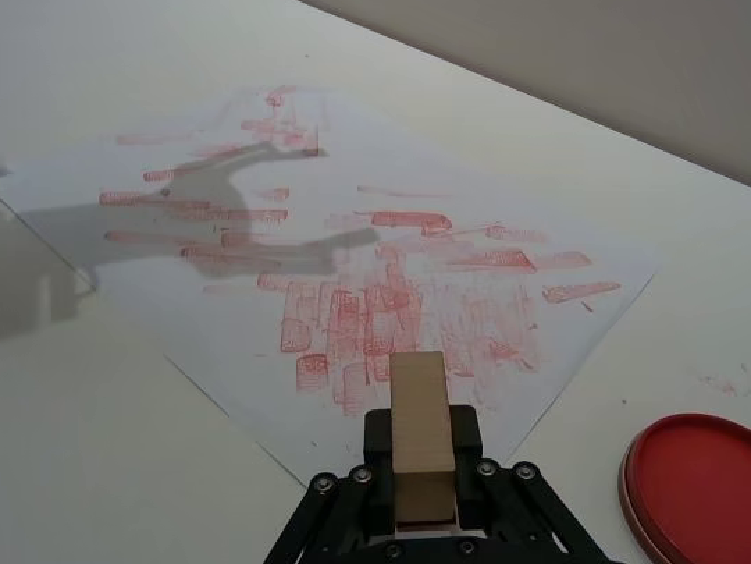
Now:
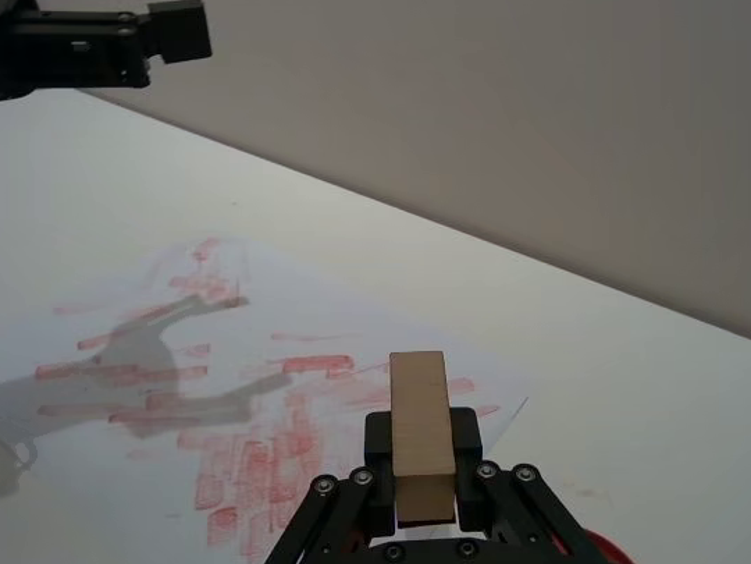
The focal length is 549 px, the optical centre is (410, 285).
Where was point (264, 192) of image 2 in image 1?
[341, 48]
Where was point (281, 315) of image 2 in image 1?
[367, 168]
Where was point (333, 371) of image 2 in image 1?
[428, 229]
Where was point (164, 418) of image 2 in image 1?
[242, 257]
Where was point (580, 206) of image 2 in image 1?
[714, 81]
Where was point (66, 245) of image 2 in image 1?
[127, 79]
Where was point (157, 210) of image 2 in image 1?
[225, 54]
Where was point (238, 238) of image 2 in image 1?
[315, 89]
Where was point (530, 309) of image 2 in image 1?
[647, 190]
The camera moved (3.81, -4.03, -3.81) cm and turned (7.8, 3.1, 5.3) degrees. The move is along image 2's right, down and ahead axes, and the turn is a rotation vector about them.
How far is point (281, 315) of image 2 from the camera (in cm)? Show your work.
Match in image 1: (367, 168)
Lens distortion: small
Without the rotation = (367, 168) rotated by (-7.8, -3.1, -5.3) degrees = (331, 250)
Parallax in y = 250 - 315 = -65 px
Pixels from centre = 250 - 285 = -35 px
Depth = (focal length × move down - pixels from centre × move ahead) / parallax = (549 × (-4.03) - (-35) × (-3.81)) / (-65) = (-2212.47 - 133.35) / (-65) = -2345.82 / (-65) = 36.1 cm
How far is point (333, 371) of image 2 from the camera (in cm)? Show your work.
Match in image 1: (428, 229)
Lens distortion: small
Without the rotation = (428, 229) rotated by (-7.8, -3.1, -5.3) degrees = (396, 304)
Parallax in y = 304 - 371 = -67 px
Pixels from centre = 304 - 285 = 19 px
Depth = (focal length × move down - pixels from centre × move ahead) / parallax = (549 × (-4.03) - 19 × (-3.81)) / (-67) = (-2212.47 - (-72.39)) / (-67) = -2140.08 / (-67) = 31.9 cm
